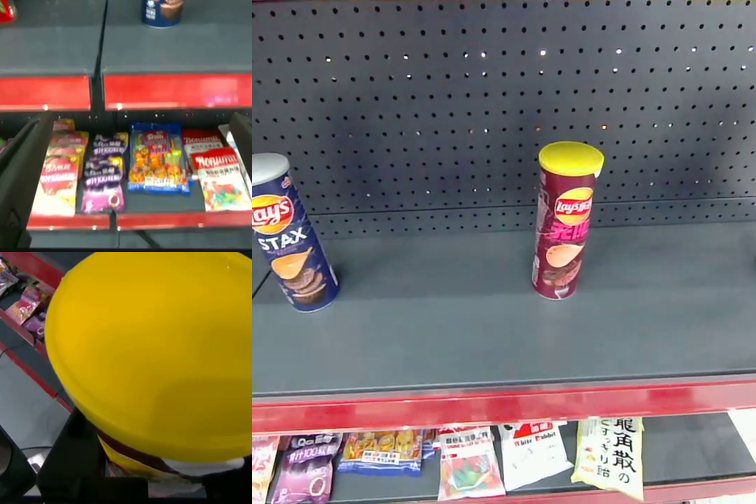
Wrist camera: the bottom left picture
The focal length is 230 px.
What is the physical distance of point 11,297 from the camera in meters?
0.949

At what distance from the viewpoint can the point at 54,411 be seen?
3.965 feet

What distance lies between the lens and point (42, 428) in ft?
3.861

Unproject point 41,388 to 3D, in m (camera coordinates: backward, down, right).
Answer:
(-1.270, 0.056, -0.464)

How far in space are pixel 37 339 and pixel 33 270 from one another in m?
0.459

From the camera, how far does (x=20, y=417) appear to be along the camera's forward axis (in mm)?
1211

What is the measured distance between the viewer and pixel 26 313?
883mm

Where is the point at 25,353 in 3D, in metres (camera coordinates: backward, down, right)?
(-1.291, -0.139, -0.562)

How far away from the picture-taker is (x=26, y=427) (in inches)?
46.69

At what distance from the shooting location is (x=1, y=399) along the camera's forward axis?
126.4 cm

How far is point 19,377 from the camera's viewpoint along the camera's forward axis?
1.313 metres

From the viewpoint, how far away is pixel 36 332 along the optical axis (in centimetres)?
83.8

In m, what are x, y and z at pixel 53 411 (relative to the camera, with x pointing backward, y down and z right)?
(-1.207, 0.178, -0.379)
